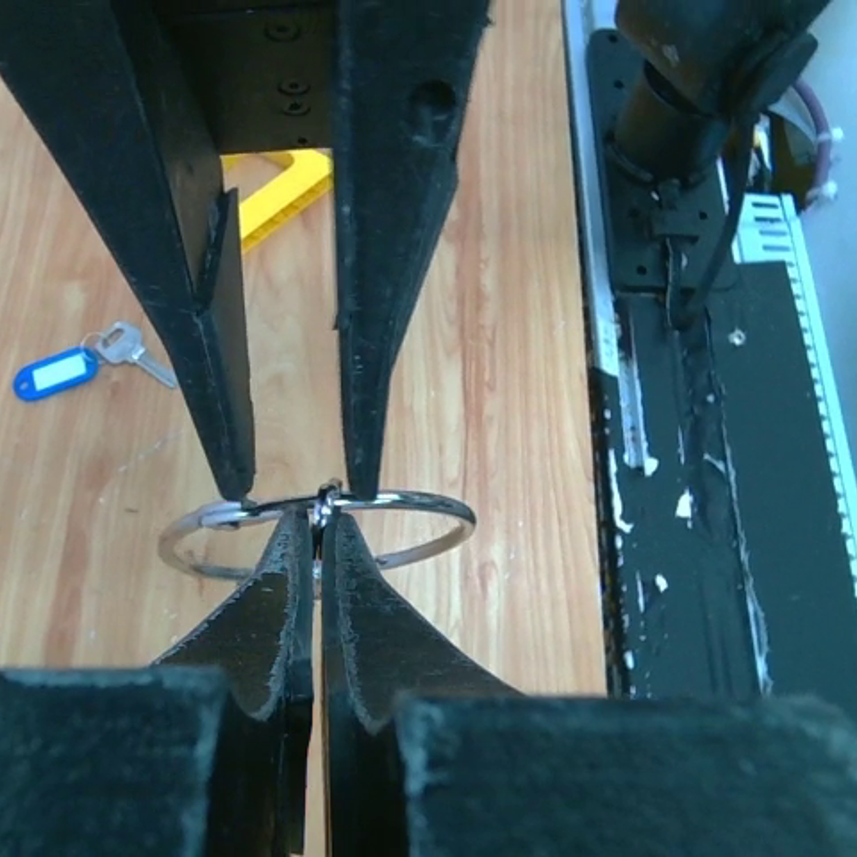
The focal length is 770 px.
**Question:** At which pixel can you see a blue tag, and how far away, in inches?
**Answer:** (56, 374), 17 inches

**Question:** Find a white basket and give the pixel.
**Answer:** This image doesn't seem to have a white basket in it.

